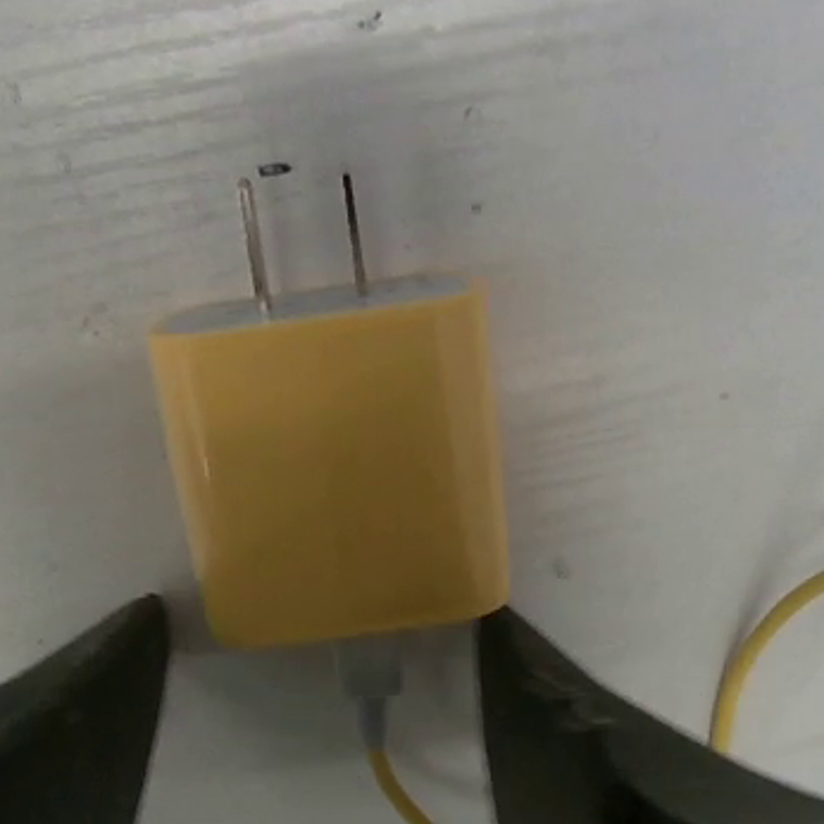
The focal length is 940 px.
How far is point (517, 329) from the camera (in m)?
0.134
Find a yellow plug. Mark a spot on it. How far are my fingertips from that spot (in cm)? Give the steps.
Where the fingertips would meet: at (318, 623), depth ≈ 14.9 cm
Yellow plug: at (327, 415), depth ≈ 11.1 cm
Forward = object depth − fingertip depth = 11.1 − 14.9 = -3.8 cm
Right of the fingertips ≈ 0.3 cm
Down from the fingertips ≈ -2.9 cm
Distance = √(forward² + right² + down²) = √((-3.8)² + 0.3² + (-2.9)²) = 4.8 cm
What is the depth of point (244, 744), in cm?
15.8
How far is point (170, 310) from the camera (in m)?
0.131
